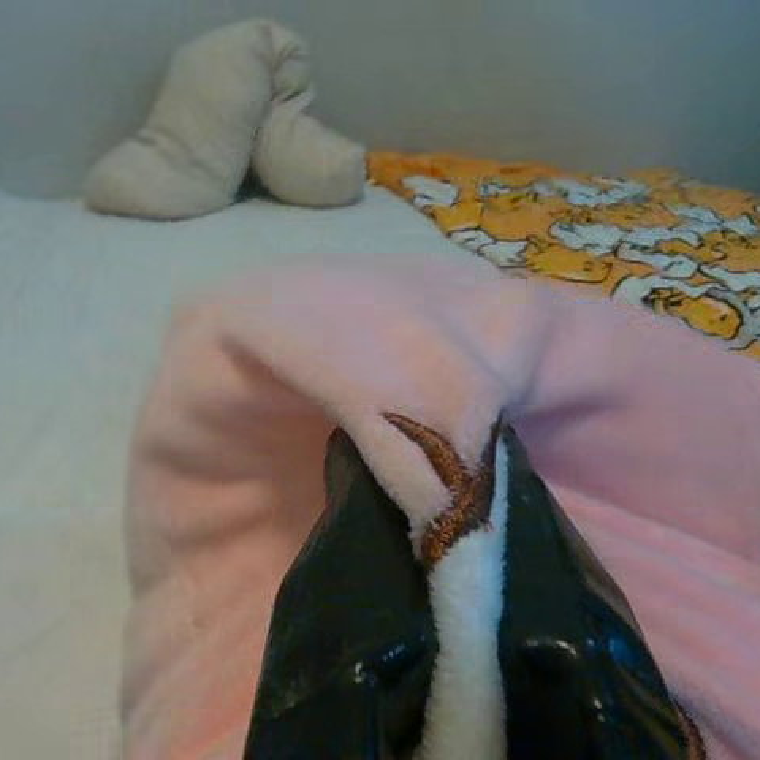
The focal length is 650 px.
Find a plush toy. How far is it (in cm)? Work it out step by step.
Position in the image: (227, 114)
Endpoints: (212, 32), (227, 204)
Apparent span = √((227 - 212)² + (204 - 32)²) = 173 px
True span ≈ 25.7 cm
Distance from the camera = focal length × true span / apparent span = 650 × 25.7 / 173 = 96.6 cm
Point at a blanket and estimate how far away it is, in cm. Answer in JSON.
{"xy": [678, 452], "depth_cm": 11.7}
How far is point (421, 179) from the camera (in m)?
1.18
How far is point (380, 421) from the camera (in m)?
0.07
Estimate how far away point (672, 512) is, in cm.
11.4
